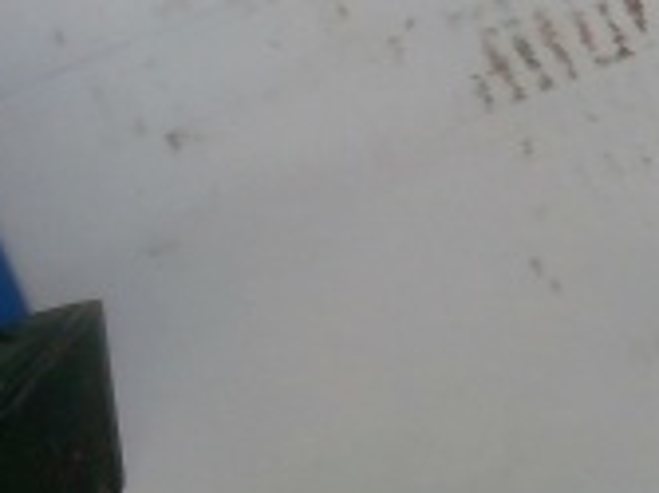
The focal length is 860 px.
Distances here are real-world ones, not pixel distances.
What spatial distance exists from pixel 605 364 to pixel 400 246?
93mm

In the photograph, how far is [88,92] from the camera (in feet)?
1.065

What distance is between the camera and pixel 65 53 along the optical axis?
32.4cm

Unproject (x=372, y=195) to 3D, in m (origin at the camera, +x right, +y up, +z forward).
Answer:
(0.017, 0.019, 0.324)

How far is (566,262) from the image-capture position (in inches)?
12.78

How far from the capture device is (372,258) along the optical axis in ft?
1.064

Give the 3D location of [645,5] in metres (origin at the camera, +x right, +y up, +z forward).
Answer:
(0.121, 0.092, 0.322)

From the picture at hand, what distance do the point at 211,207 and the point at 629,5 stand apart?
0.176 meters

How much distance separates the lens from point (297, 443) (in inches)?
12.82

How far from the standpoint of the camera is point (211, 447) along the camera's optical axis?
1.062ft

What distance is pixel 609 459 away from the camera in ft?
1.072

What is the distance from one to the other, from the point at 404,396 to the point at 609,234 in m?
0.101

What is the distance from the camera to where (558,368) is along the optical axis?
32.6 cm

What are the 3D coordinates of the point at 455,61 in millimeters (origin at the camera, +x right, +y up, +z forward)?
(48, 70, 323)

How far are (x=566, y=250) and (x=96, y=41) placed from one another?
192 mm

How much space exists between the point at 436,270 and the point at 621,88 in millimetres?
100

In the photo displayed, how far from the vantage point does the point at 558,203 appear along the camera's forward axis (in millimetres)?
324
